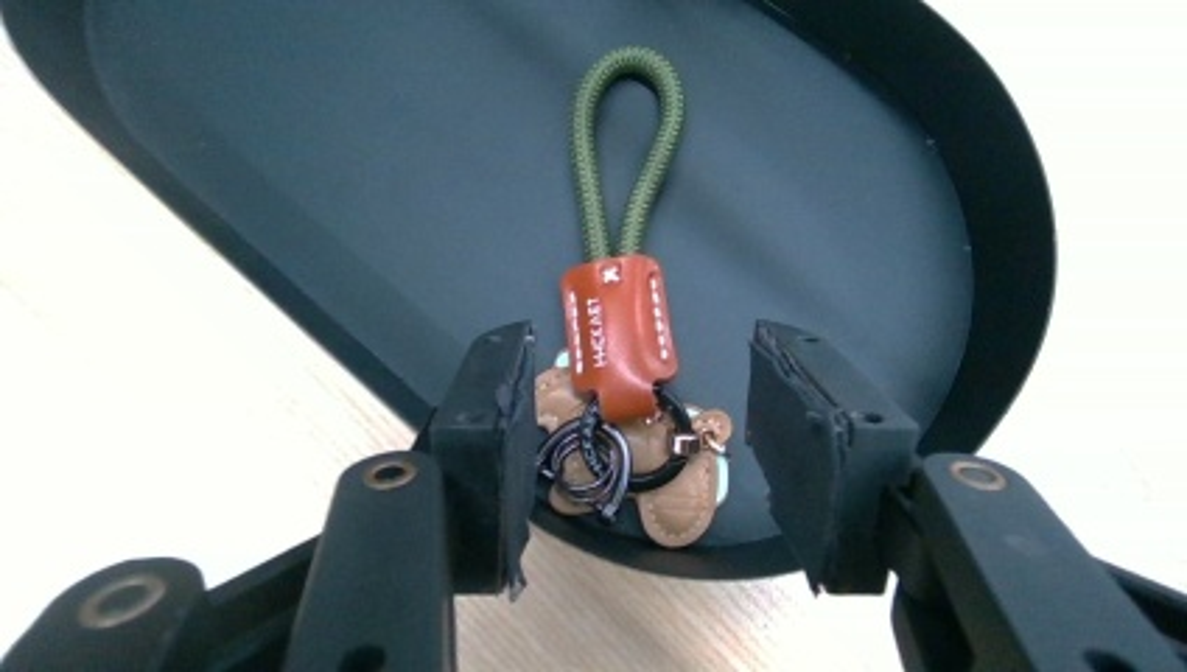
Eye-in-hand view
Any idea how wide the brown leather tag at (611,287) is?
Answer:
2.5 cm
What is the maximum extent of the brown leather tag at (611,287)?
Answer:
4.0 cm
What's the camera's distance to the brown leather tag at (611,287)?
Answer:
15.0 cm
